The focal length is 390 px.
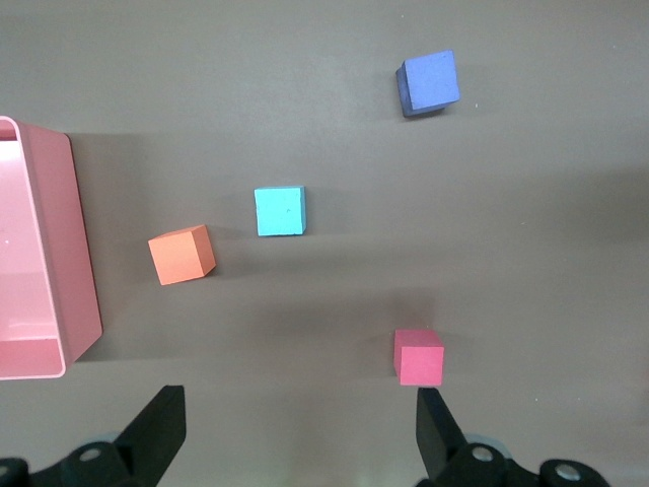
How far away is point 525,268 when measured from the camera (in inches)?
22.67

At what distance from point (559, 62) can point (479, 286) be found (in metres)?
0.322

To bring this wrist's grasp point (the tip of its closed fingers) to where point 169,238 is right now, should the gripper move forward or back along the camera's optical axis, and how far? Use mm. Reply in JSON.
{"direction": "forward", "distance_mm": 342}

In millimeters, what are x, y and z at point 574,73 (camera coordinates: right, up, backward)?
(331, 234, -522)

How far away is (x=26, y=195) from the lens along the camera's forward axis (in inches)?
21.75

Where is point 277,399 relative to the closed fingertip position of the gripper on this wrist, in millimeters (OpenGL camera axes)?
(-69, -176, -454)

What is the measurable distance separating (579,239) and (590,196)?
0.064 m

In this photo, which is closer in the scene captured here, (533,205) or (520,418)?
(533,205)

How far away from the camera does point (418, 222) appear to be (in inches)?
22.15

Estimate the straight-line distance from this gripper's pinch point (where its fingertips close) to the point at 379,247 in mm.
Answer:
419

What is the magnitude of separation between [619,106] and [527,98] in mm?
125

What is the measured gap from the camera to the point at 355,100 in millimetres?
530

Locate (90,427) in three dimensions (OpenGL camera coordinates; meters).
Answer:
(-0.383, -0.290, -0.629)

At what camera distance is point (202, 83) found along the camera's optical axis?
1.725 ft

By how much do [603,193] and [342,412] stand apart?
19.93 inches

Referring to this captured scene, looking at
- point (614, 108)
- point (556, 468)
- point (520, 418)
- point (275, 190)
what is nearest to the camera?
point (556, 468)

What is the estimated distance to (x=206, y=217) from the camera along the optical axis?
56.2 centimetres

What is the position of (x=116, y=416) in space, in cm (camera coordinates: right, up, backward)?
(-33.9, -27.0, -62.5)

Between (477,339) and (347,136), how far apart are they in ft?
1.180

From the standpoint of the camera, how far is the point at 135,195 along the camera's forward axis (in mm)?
556

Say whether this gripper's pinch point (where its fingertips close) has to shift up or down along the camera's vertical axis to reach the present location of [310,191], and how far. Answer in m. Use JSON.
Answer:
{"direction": "up", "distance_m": 0.142}

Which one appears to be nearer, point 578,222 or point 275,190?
point 275,190

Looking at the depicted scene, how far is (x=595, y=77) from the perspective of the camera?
20.60 inches

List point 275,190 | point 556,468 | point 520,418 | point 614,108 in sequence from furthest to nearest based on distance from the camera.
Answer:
point 520,418
point 614,108
point 275,190
point 556,468

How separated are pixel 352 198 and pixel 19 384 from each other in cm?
59.6

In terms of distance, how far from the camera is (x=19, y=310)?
0.586 m

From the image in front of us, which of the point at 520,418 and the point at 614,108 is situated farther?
the point at 520,418
